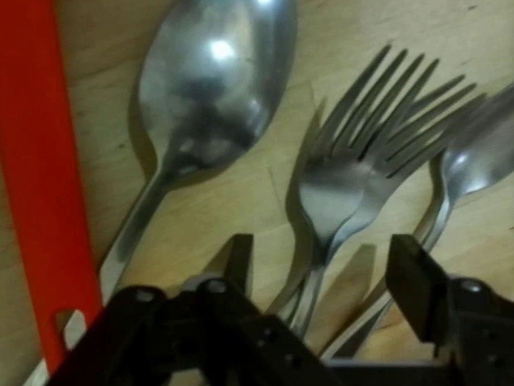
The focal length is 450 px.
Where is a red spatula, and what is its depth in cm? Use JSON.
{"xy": [29, 142], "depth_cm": 12.1}
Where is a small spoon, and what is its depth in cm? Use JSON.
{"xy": [512, 130], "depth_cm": 15.9}
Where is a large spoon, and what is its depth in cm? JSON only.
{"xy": [215, 81], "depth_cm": 12.9}
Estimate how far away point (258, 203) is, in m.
0.160
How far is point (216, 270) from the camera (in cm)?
16.6
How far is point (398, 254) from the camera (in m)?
0.165
